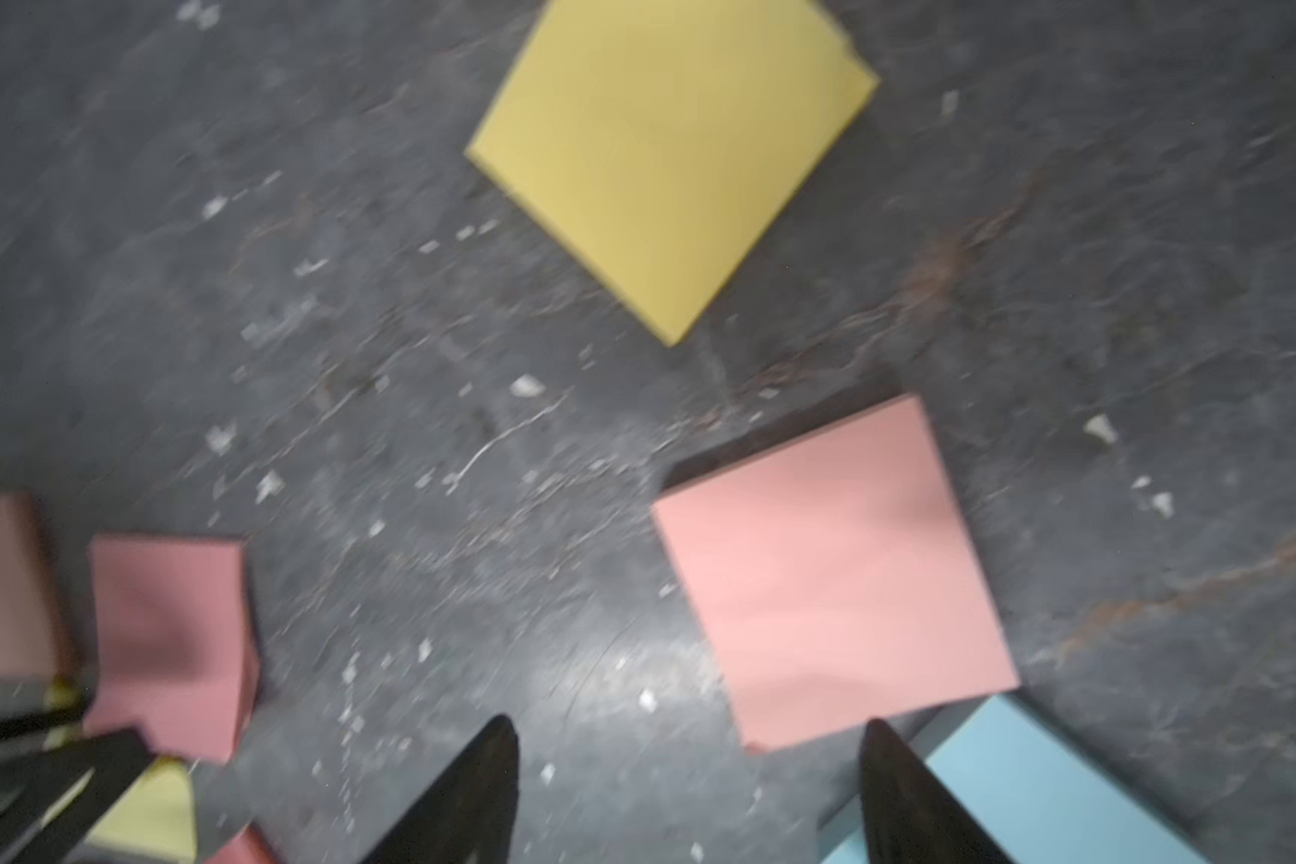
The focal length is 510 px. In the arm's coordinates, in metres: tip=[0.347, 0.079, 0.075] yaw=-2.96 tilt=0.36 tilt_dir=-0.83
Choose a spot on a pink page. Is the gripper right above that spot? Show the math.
Pink page: at (819, 546)
Going straight down, the gripper lands at: (738, 592)
Gap right in the picture ≈ 0.023 m
Gap up in the picture ≈ 0.016 m
Picture right, in the arm's axes = (cos(yaw), sin(yaw)) = (cos(-2.96), sin(-2.96)) = (-0.984, -0.181)
Picture up, in the arm's axes = (-sin(yaw), cos(yaw)) = (0.181, -0.984)
Move = gap right * picture right + gap up * picture up = 0.023 * (-0.984, -0.181) + 0.016 * (0.181, -0.984) = (-0.020, -0.020) m
Goal = tip + move = (0.347, 0.079) + (-0.020, -0.020) = (0.327, 0.059) m
Length of the move = sqrt((-0.020)^2 + (-0.020)^2) = 0.028 m
Lined up (within 0.02 m)? 0.028 >= 0.02, so no
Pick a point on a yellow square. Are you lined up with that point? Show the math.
Yellow square: at (669, 110)
Going straight down, the gripper lands at: (738, 592)
Gap right in the picture ≈ -0.020 m
Gap up in the picture ≈ 0.127 m
Picture right, in the arm's axes = (cos(yaw), sin(yaw)) = (cos(-2.96), sin(-2.96)) = (-0.984, -0.181)
Picture up, in the arm's axes = (-sin(yaw), cos(yaw)) = (0.181, -0.984)
Move = gap right * picture right + gap up * picture up = -0.020 * (-0.984, -0.181) + 0.127 * (0.181, -0.984) = (0.043, -0.121) m
Goal = tip + move = (0.347, 0.079) + (0.043, -0.121) = (0.390, -0.042) m
Length of the move = sqrt(0.043^2 + (-0.121)^2) = 0.128 m
Lined up (within 0.02 m)? 0.128 >= 0.02, so no
